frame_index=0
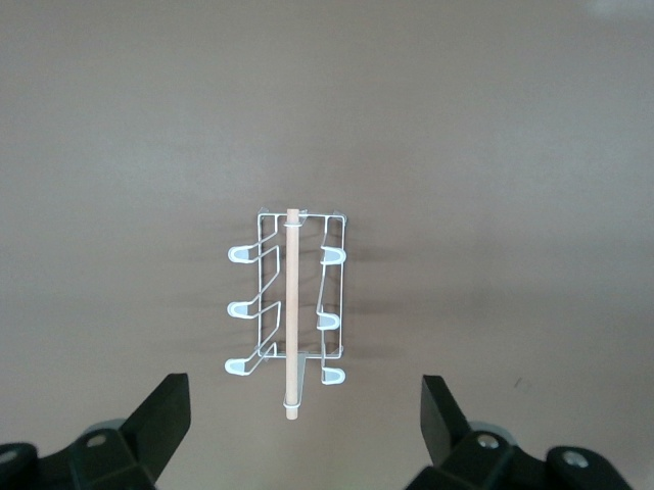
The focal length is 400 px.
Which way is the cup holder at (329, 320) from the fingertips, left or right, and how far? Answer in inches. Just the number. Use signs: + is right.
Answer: 0.4
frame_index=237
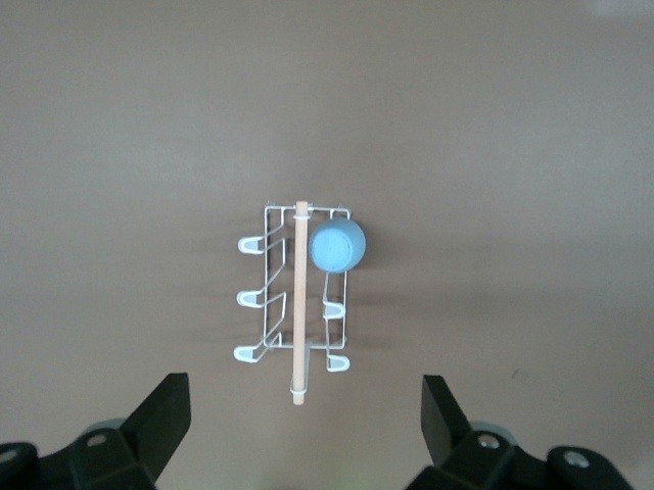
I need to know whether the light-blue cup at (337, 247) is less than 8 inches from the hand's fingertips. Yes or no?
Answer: no
